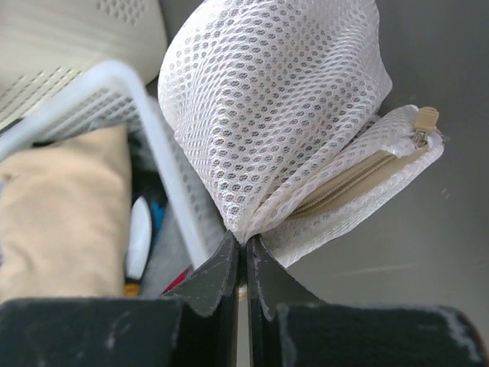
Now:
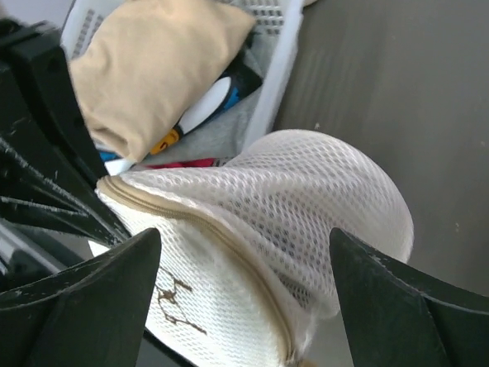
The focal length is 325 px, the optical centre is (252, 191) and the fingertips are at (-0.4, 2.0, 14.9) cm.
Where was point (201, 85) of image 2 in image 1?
[121, 231]
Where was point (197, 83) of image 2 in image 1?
[116, 232]
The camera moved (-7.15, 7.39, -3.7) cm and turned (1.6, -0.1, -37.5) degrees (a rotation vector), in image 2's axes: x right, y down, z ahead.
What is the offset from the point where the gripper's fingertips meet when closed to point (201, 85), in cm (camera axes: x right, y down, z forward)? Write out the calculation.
Match in image 1: (121, 231)
Lens distortion: small
With the camera's turn undone = (121, 231) rotated by (-1.6, 0.1, 37.5) degrees = (121, 152)
Shift in x = 121 - 201 = -80 px
Pixels from centre = 121 - 252 = -131 px
Depth = (focal length * move right - pixels from centre * move ahead) / shift = (325 * (-7.15) - (-131) * (-3.7)) / (-80) = (-2323.75 - 484.7) / (-80) = -2808.45 / (-80) = 35.1 cm
Right of the camera = (x - centre x) * depth / focal length = (201 - 252) * 35.1 / 325 = -5.5 cm
Down from the camera = (y - centre y) * depth / focal length = (85 - 191) * 35.1 / 325 = -11.4 cm
Offset = (right, down, depth) - fingertips = (-5.5, -11.4, 35.1) - (-0.4, 2.0, 14.9) = (-5.1, -13.4, 20.2) cm
Would the fingertips close on that exact spot? no
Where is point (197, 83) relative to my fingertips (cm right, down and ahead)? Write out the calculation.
Match in image 1: (116, 232)
Lens distortion: small
With the camera's turn undone = (116, 232) rotated by (-1.6, 0.1, 37.5) degrees = (117, 149)
Shift in x = 117 - 197 = -80 px
Pixels from centre = 117 - 252 = -135 px
Depth = (focal length * move right - pixels from centre * move ahead) / shift = (325 * (-7.15) - (-135) * (-3.7)) / (-80) = (-2323.75 - 499.5) / (-80) = -2823.25 / (-80) = 35.3 cm
Right of the camera = (x - centre x) * depth / focal length = (197 - 252) * 35.3 / 325 = -6.0 cm
Down from the camera = (y - centre y) * depth / focal length = (83 - 191) * 35.3 / 325 = -11.7 cm
Offset = (right, down, depth) - fingertips = (-6.0, -11.7, 35.3) - (-0.4, 2.0, 14.9) = (-5.6, -13.7, 20.4) cm
Would the fingertips close on that exact spot? no
